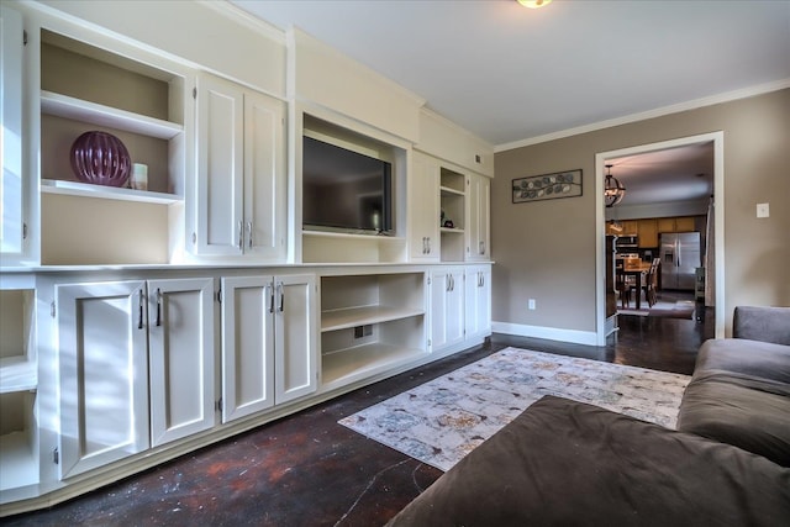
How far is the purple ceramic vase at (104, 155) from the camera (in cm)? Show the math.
Edges: (69, 158), (131, 159)
True span ≈ 29.7 cm
Span in pixels = sqrt((131 - 69)^2 + (159 - 158)^2) = 62 px
Focal length ≈ 350 px
Distance = focal length * true span / span in pixels = 350 * 29.7 / 62 = 167.7 cm
